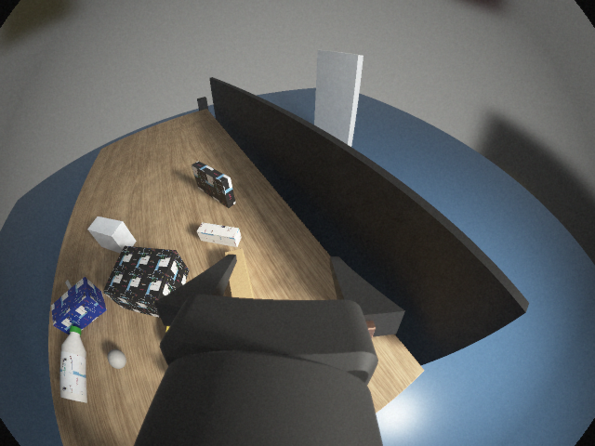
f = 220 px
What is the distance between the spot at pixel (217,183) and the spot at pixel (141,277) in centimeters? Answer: 29
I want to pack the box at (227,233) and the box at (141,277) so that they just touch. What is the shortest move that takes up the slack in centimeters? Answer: 8
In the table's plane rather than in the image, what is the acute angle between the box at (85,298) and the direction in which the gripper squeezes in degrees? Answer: 47
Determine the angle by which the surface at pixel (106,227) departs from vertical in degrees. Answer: 90
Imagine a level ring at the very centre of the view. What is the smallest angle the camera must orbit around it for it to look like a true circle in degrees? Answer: 44
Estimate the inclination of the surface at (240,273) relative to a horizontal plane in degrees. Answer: 0
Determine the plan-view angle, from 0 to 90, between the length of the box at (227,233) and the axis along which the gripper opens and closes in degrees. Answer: 10
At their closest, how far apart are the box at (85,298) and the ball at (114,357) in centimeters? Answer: 11
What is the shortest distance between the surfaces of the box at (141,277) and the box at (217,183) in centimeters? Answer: 20
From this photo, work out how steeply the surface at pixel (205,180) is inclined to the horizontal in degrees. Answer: 90
